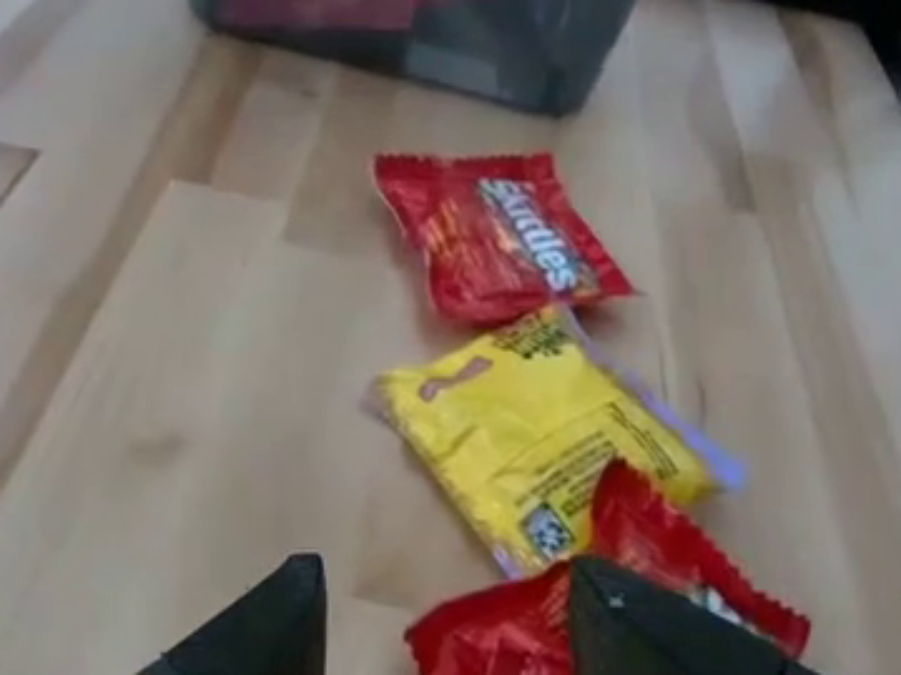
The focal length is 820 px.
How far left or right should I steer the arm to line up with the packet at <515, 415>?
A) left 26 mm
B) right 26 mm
B) right 26 mm
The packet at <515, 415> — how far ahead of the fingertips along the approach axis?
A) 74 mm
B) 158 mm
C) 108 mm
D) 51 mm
C) 108 mm
